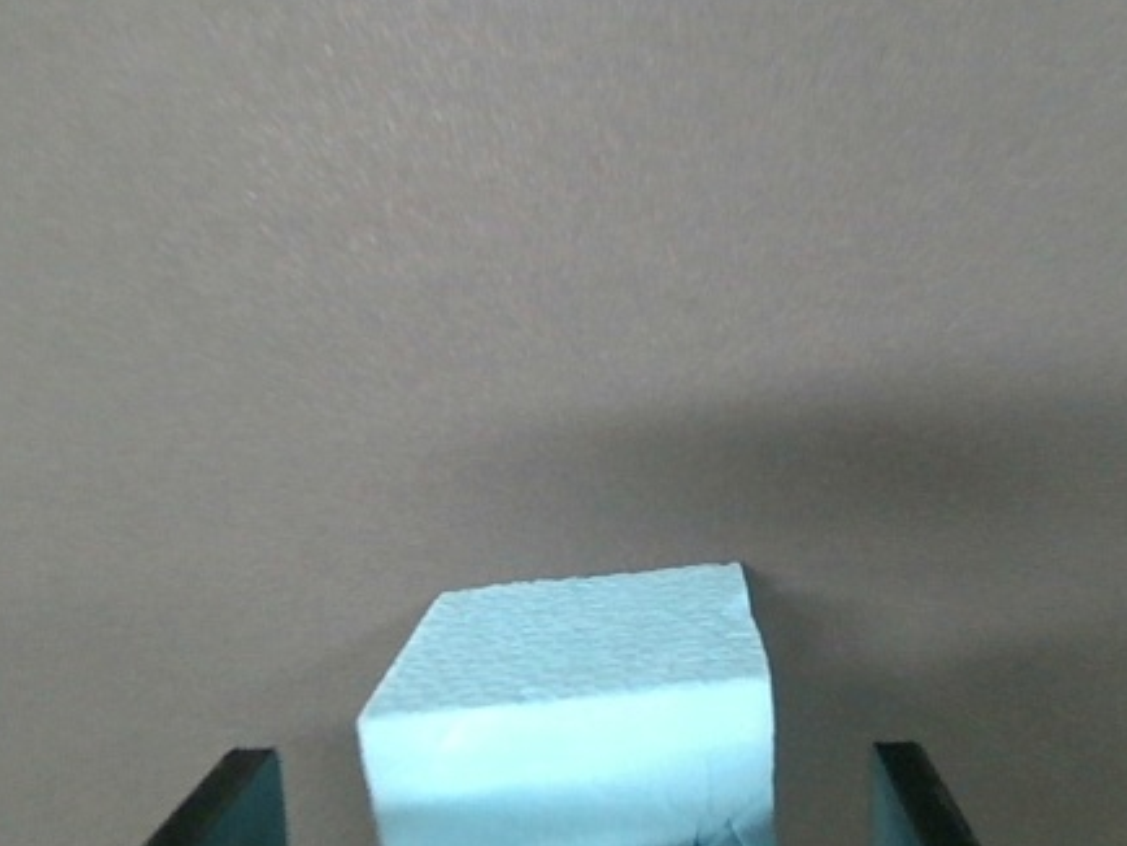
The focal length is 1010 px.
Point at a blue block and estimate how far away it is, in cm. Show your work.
Location: (569, 733)
Endpoints: (379, 838), (772, 802)
Apparent span = sqrt((772 - 379)^2 + (838 - 802)^2) = 395 px
Physical span: about 5.3 cm
Depth = focal length * physical span / apparent span = 1010 * 5.3 / 395 = 13.6 cm
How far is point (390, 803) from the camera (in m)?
0.13
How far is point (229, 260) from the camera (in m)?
0.19
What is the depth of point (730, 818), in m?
0.13
